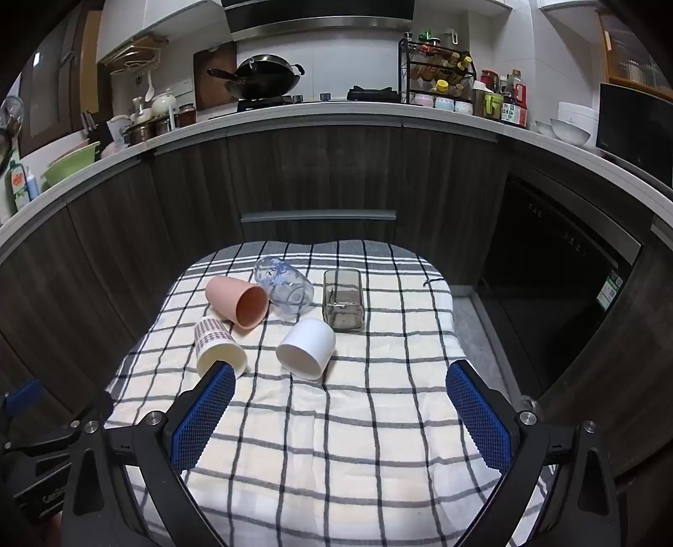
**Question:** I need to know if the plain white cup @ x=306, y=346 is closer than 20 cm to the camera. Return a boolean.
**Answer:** false

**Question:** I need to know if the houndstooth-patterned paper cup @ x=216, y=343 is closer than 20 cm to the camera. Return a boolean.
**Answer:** false

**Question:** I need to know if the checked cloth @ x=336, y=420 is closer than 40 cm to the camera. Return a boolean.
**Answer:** true

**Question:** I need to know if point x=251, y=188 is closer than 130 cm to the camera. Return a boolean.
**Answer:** true

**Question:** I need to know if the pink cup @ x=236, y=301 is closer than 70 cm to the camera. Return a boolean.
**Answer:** true

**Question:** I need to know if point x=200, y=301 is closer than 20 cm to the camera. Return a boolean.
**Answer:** false

